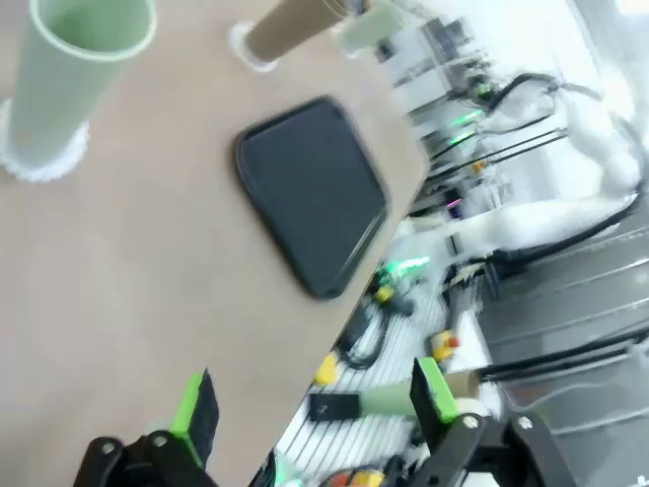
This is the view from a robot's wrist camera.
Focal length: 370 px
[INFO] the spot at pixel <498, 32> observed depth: 2.248 meters
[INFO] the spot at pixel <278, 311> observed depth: 0.440 meters
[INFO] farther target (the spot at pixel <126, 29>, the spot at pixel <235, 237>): The spot at pixel <235, 237>
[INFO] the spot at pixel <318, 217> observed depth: 0.550 meters
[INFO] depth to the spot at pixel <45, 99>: 0.170 meters
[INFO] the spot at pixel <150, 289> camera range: 0.318 meters
